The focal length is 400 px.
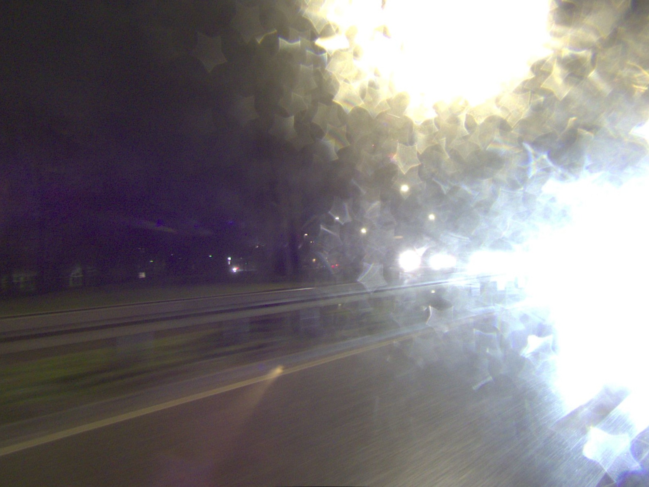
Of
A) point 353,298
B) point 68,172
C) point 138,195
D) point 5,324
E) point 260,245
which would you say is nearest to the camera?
point 353,298

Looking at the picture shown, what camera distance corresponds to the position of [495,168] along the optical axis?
79631 mm

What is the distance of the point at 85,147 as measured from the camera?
6520 centimetres

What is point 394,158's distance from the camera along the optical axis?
8.35 metres

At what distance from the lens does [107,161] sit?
7398 cm

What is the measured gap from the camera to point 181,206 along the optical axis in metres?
65.9

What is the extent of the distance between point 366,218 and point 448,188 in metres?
3.99

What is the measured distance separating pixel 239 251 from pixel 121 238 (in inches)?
1048

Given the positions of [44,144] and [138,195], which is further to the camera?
[138,195]

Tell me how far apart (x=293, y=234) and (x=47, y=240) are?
46.9 metres

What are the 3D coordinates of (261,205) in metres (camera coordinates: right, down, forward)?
(-3.30, -1.90, 20.97)

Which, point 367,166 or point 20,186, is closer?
point 367,166

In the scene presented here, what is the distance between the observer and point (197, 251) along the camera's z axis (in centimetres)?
7693

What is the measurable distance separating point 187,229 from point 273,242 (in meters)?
48.0

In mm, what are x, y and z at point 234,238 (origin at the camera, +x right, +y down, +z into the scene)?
(-17165, -905, 76637)

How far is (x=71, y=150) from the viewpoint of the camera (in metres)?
65.4

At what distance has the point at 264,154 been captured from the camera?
68.1ft

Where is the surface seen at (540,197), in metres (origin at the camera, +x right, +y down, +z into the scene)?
(31.31, -6.40, 58.28)

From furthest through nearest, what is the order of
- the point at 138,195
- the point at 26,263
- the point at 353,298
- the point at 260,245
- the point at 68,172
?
the point at 138,195 → the point at 68,172 → the point at 26,263 → the point at 260,245 → the point at 353,298

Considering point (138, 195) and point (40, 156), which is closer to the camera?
point (40, 156)

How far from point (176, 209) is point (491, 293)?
6005cm

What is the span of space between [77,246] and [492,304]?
5081 cm

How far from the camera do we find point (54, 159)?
6566 cm
